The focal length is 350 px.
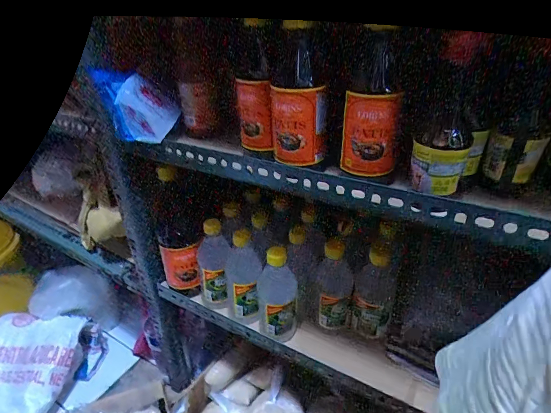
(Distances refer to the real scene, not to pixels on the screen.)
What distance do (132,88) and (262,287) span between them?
36.9 cm

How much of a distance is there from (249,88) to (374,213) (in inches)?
7.58

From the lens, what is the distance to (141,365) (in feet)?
3.182

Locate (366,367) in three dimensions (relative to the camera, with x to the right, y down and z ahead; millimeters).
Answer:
(149, 263, 565)

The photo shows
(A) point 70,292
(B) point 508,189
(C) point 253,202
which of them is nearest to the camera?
(B) point 508,189

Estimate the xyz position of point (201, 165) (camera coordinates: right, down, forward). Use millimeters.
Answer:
(-96, -54, 452)

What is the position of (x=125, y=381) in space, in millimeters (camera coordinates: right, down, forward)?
(-415, 483, 955)

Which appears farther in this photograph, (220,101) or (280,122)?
(220,101)

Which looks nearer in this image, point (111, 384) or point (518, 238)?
point (518, 238)

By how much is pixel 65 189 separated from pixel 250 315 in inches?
24.36

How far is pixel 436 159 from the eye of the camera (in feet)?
0.983

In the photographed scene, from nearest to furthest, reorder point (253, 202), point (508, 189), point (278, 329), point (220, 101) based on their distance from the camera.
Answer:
1. point (508, 189)
2. point (220, 101)
3. point (253, 202)
4. point (278, 329)

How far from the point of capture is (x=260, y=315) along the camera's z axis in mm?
597

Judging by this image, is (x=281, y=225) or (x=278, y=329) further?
(x=278, y=329)

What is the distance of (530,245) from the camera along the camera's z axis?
292mm

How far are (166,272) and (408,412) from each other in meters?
0.448

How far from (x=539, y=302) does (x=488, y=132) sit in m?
0.166

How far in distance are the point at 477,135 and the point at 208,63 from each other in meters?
0.308

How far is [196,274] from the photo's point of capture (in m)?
0.633

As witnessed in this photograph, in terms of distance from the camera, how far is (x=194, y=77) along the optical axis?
0.456 metres

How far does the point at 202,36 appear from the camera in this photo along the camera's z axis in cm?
40.9

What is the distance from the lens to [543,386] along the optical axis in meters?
0.196

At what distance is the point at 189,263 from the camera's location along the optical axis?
2.048 feet
